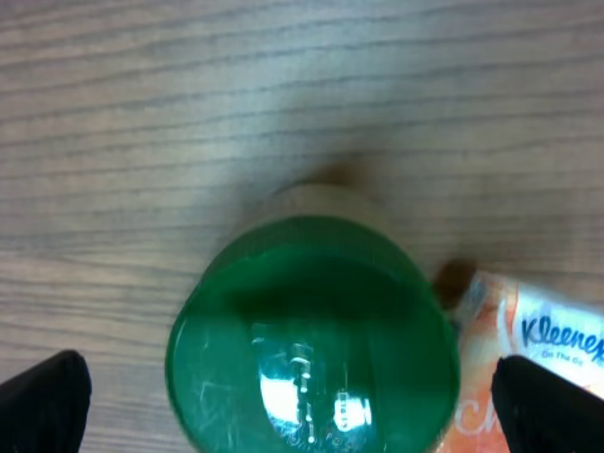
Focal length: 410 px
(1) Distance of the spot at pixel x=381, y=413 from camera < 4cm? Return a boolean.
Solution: false
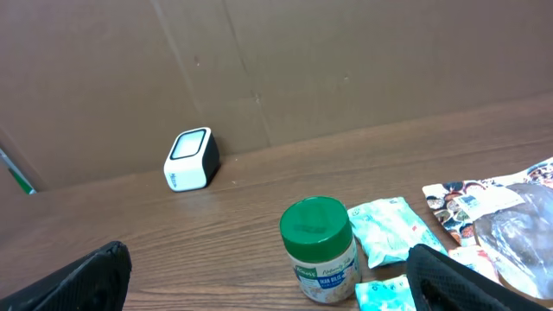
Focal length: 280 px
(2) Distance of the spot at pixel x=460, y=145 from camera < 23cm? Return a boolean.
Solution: false
